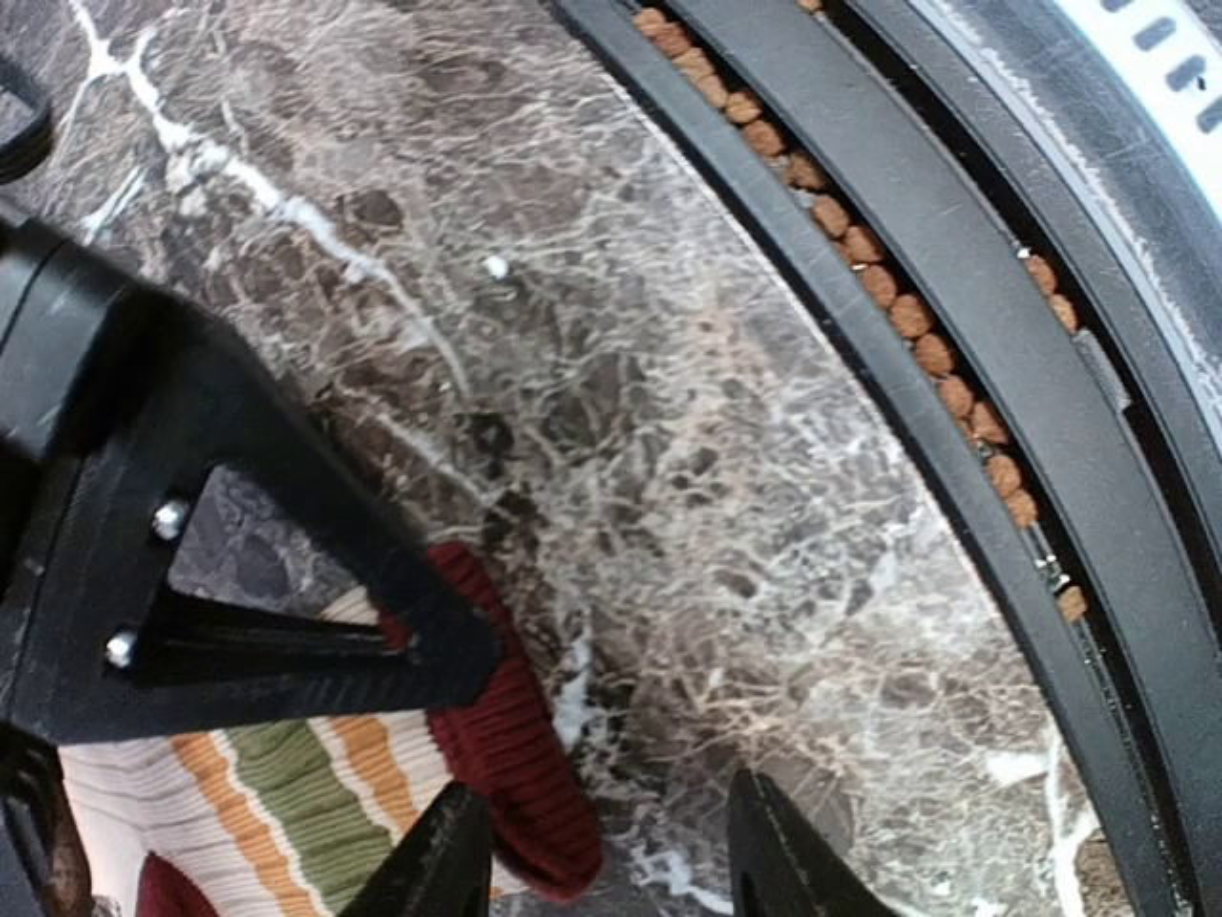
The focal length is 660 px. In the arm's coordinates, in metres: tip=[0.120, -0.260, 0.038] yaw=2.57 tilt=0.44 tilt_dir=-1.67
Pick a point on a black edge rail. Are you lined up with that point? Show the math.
Black edge rail: pixel (760, 201)
Going straight down, the gripper lands at: (641, 733)
Error right in the image ≈ 0.025 m
Error up in the image ≈ 0.100 m
Image right, in the arm's axes = (cos(yaw), sin(yaw)) = (cos(2.57), sin(2.57)) = (-0.841, 0.541)
Image up, in the arm's axes = (-sin(yaw), cos(yaw)) = (-0.541, -0.841)
Move = error right × image right + error up × image up = 0.025 × (-0.841, 0.541) + 0.100 × (-0.541, -0.841) = (-0.075, -0.071) m
Goal = tip + move = (0.120, -0.260) + (-0.075, -0.071) = (0.045, -0.331) m
Distance to move = √((-0.075)² + (-0.071)²) = 0.103 m
Lined up (within 0.02 m)? 0.103 ≥ 0.02, so no
